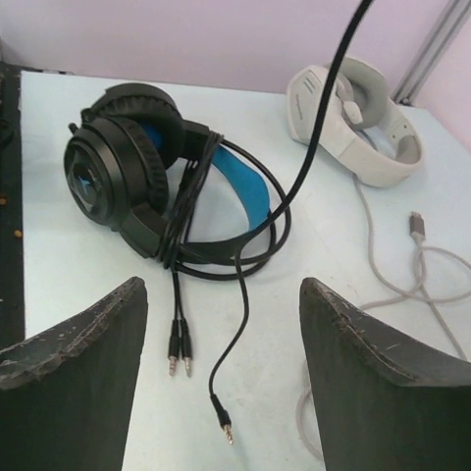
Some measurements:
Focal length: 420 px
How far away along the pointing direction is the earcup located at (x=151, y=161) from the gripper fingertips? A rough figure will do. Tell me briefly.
0.19 m ahead.

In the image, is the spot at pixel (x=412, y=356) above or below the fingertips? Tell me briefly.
In the image, the spot at pixel (x=412, y=356) is below the fingertips.

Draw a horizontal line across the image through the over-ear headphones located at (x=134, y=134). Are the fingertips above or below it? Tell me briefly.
The fingertips appear below the over-ear headphones located at (x=134, y=134) in the image.

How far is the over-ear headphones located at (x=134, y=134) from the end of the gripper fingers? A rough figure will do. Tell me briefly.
It's 0.23 m.

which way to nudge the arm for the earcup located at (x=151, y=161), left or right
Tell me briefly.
Left for the earcup located at (x=151, y=161).

